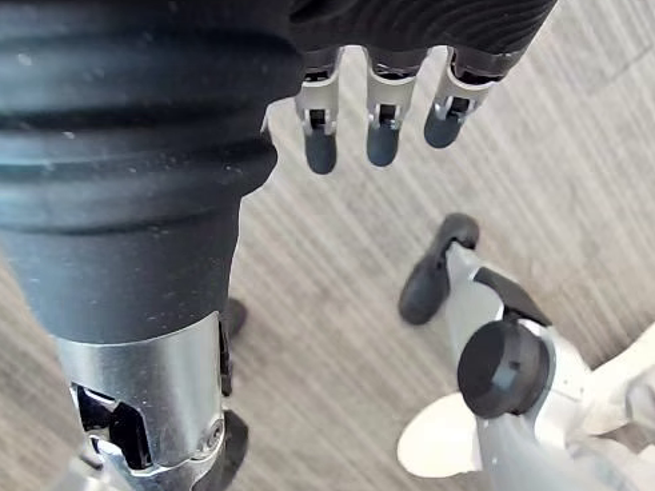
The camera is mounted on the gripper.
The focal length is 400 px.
Is the point at (228, 266) located more distant from the camera compared to the point at (262, 379)? -> No
The point at (375, 147) is further than the point at (40, 0) by how much (millimeters)? Roughly is fine. -> By about 164 millimeters.
How much is the distance from the grey plank floor @ (606, 116) to the point at (375, 147) (millimeters)? Roughly is fine. -> roughly 564 millimeters
What is the distance between the camera and the grey plank floor @ (606, 116) (millimeters)? Roughly is fine. -> The grey plank floor @ (606, 116) sits about 594 millimeters away.
From the camera, how far is the point at (420, 31) (millimeters)? Roughly is fine. -> Roughly 94 millimeters from the viewpoint.
